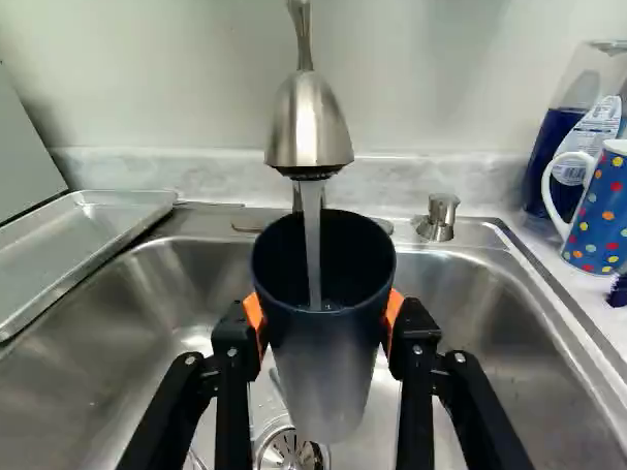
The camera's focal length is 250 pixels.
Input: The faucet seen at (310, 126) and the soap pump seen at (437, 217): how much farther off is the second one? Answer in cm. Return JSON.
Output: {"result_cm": 21.4}
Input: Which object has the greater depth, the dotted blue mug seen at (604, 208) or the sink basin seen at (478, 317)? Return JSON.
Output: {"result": "sink basin"}
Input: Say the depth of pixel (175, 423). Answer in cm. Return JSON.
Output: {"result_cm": 9.6}
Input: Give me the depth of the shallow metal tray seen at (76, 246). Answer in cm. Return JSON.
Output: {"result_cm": 39.6}
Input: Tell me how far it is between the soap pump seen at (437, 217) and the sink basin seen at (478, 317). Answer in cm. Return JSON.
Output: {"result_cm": 14.9}
